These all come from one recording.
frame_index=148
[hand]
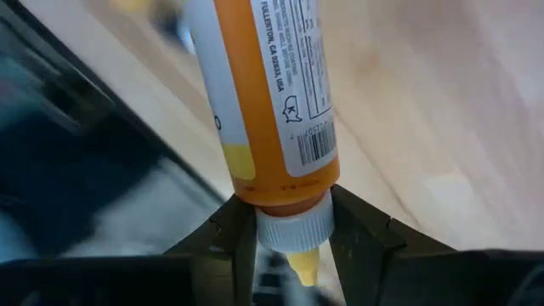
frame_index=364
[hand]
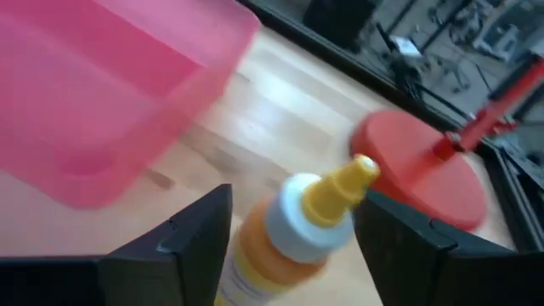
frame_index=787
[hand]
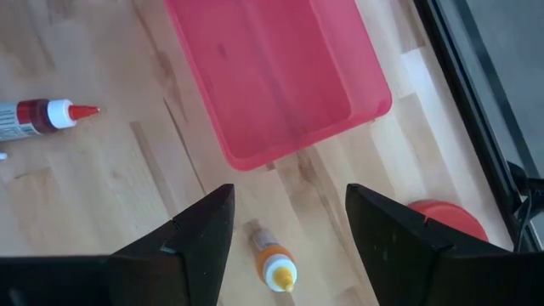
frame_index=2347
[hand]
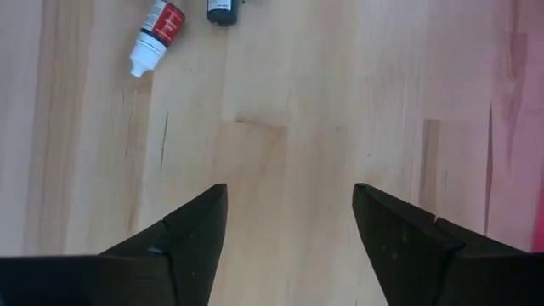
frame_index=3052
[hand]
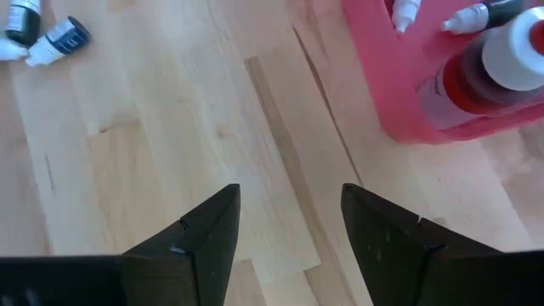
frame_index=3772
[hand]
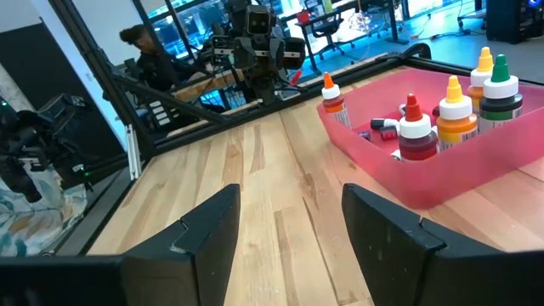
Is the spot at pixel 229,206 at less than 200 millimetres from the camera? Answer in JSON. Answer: {"answer": true}
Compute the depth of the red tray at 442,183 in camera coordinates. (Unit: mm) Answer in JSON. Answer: {"answer_mm": 273}
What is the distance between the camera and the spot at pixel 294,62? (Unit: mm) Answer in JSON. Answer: {"answer_mm": 566}
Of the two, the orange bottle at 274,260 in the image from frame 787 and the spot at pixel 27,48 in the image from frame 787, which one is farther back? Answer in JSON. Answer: {"answer": "spot at pixel 27,48 in the image from frame 787"}
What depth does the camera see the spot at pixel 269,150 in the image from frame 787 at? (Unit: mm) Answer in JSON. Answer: {"answer_mm": 329}
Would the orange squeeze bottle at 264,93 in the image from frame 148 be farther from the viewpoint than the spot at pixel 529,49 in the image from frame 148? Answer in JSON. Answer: {"answer": false}
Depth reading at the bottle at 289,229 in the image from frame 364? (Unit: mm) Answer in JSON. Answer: {"answer_mm": 88}
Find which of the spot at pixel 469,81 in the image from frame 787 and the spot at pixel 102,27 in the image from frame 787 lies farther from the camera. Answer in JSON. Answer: {"answer": "spot at pixel 469,81 in the image from frame 787"}
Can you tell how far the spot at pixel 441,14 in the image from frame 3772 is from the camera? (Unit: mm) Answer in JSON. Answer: {"answer_mm": 3893}
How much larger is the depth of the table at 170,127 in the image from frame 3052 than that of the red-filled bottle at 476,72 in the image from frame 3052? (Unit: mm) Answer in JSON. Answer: {"answer_mm": 89}
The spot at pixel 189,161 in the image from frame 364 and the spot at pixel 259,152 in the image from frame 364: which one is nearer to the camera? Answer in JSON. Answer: {"answer": "spot at pixel 189,161 in the image from frame 364"}
